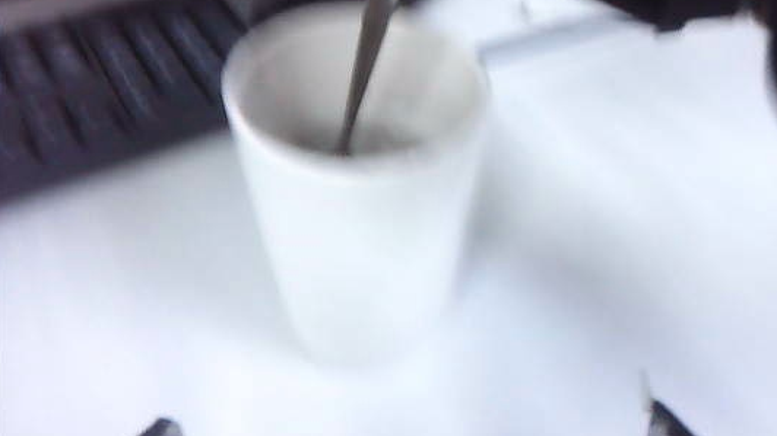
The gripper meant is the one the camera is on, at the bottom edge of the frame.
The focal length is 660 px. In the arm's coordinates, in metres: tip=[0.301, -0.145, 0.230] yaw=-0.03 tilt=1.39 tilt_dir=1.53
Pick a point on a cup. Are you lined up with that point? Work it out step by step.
Cup: pixel (354, 194)
Where the gripper would land if it went straight down: below the image
Offset right in the image: about -0.024 m
Offset up in the image: about 0.088 m
Image right, in the arm's axes = (cos(yaw), sin(yaw)) = (cos(-0.03), sin(-0.03)) = (1.000, -0.030)
Image up, in the arm's axes = (-sin(yaw), cos(yaw)) = (0.030, 1.000)
Move = offset right * image right + offset up * image up = -0.024 * (1.000, -0.030) + 0.088 * (0.030, 1.000) = (-0.021, 0.089) m
Target = tip + move = (0.301, -0.145) + (-0.021, 0.089) = (0.280, -0.056) m
Distance to move = sqrt((-0.021)^2 + 0.089^2) = 0.091 m
Lined up (within 0.02 m)? 0.091 >= 0.02, so no
